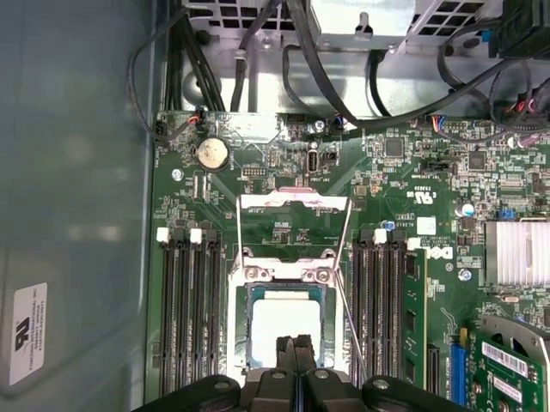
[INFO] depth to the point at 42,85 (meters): 0.120
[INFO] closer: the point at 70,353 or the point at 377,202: point at 70,353
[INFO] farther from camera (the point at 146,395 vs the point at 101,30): point at 146,395
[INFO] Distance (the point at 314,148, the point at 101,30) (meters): 0.132
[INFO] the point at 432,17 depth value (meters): 0.223
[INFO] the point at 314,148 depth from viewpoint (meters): 0.222
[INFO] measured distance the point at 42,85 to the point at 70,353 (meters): 0.105
